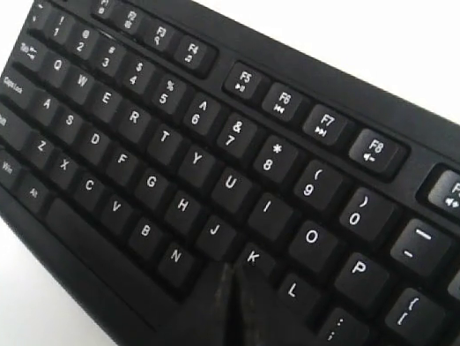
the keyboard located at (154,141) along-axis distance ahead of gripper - 8.3 cm.
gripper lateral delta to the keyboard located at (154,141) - Left by 3.2 cm.
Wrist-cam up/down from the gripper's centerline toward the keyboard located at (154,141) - Up.
